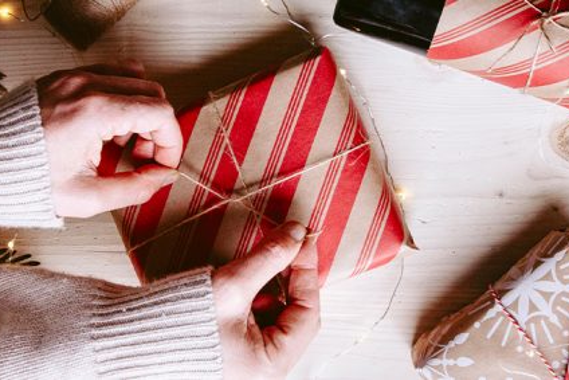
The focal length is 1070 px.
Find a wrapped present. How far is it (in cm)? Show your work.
Location: (267, 177)
Endpoints: (114, 212), (369, 156)
Apparent size = sqrt((369 - 114)^2 + (212 - 156)^2) = 261 px
Real size ≈ 16.4 cm
Distance from the camera = focal length * real size / apparent size = 1070 * 16.4 / 261 = 67.2 cm
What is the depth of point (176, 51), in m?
0.714
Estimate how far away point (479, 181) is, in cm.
71.5
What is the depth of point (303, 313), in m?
0.647
